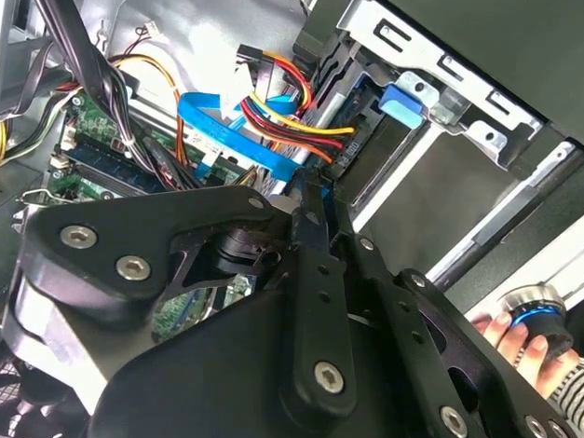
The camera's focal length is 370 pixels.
What's the camera depth reading for pixel (454,12)? Round it.
Answer:
~11 centimetres
Which has the larger distance to the camera, pixel (185,84) or pixel (115,102)?
Answer:
pixel (185,84)
If I drew a straight line from pixel (454,12) to pixel (115,102), how long would it be? Round it.
Answer:
~18 centimetres
What distance separates pixel (334,139) from pixel (362,200)? Round it.
Answer:
~3 centimetres
Depth reading at pixel (334,139)? Round it.
Answer:
~15 centimetres
